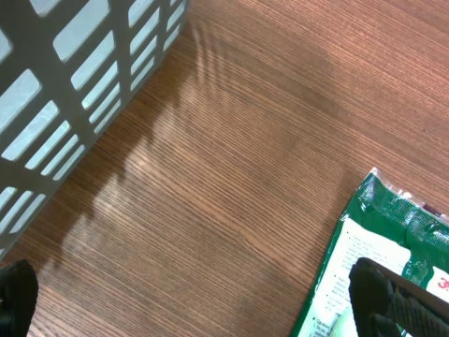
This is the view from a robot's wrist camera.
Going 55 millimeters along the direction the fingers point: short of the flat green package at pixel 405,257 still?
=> Yep.
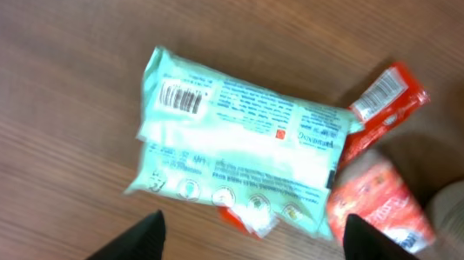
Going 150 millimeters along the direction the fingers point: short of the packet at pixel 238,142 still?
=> Nope.
